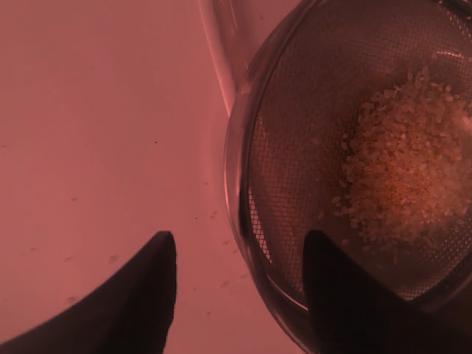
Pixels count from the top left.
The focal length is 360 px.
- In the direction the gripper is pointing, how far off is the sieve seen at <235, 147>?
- Roughly 8.6 cm
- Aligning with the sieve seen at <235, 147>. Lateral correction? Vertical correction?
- 0.1 cm to the left, 0.9 cm up
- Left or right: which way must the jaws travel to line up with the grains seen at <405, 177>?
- Right
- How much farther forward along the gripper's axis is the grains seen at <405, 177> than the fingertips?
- Roughly 8.4 cm
